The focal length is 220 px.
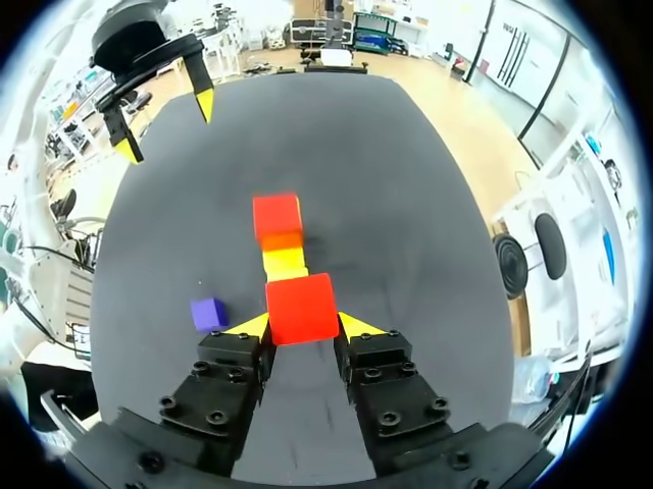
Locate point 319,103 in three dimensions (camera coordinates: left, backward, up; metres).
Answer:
(-0.015, -0.388, 0.281)

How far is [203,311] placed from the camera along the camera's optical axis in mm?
192

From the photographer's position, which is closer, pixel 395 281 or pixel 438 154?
pixel 395 281

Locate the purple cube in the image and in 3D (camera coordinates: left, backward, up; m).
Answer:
[207,314], at (0.107, -0.191, -0.078)

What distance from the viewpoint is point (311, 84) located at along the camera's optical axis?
1.411 ft

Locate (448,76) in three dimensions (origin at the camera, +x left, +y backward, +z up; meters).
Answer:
(-2.273, -2.301, 2.702)

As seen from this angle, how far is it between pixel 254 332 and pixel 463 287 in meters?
0.273

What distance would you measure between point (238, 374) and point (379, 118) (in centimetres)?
45.2

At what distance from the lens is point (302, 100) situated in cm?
39.3

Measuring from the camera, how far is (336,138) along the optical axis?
1.114 ft

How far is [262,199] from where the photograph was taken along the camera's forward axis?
145mm

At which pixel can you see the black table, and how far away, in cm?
(338, 153), 32.4 cm

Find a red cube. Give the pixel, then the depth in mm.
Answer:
[300,306], 87 mm

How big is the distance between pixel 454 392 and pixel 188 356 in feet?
1.090

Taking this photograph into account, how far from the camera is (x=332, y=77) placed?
1.475ft

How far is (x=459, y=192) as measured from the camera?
0.983ft

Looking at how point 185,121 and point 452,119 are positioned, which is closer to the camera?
point 185,121

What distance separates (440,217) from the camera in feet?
0.910

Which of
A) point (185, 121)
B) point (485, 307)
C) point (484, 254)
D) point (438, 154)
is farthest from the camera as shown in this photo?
point (185, 121)

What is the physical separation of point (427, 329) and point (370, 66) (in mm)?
3113
